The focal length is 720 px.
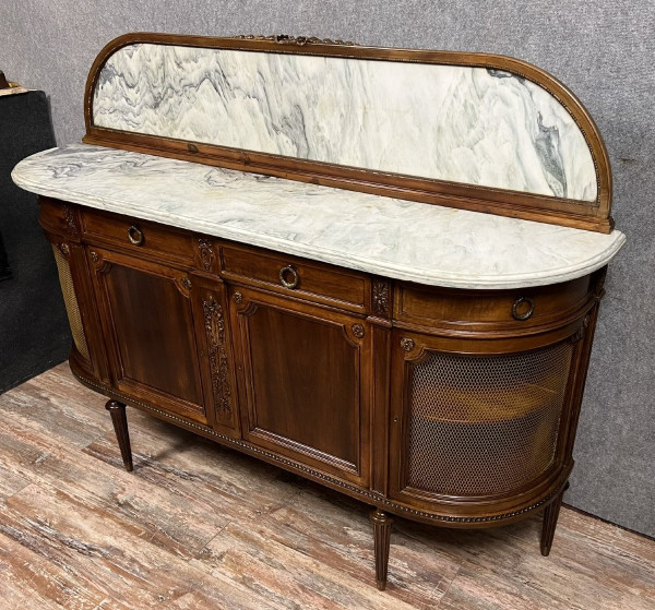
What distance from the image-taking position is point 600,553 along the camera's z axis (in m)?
1.51

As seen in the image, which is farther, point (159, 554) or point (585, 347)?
point (159, 554)

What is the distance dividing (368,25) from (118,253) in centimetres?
67

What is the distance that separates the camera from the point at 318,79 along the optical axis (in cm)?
139

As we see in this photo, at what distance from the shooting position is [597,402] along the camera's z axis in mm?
1475

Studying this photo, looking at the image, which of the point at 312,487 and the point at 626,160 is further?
the point at 312,487

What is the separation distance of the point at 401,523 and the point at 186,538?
476 mm

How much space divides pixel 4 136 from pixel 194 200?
0.89m

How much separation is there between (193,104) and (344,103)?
0.39 metres

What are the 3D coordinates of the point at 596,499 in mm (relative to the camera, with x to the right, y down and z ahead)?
(589, 425, 1580)

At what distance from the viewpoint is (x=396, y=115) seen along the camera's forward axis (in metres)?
1.33

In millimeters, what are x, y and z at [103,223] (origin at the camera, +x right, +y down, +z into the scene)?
(-451, -165, 1451)

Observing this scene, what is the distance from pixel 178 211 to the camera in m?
1.30

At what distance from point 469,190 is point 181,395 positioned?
0.74 m

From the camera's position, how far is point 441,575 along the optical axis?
1.48 meters

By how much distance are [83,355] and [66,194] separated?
1.48ft

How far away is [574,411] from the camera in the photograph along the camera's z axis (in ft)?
4.38

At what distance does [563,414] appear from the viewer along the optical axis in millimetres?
1303

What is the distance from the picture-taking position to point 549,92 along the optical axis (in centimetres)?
116

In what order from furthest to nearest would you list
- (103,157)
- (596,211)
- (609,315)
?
(103,157), (609,315), (596,211)

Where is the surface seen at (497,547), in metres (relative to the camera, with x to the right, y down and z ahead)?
(0.36, 0.52, 1.54)

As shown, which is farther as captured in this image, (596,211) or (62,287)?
(62,287)

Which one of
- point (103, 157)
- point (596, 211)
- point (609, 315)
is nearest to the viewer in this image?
point (596, 211)
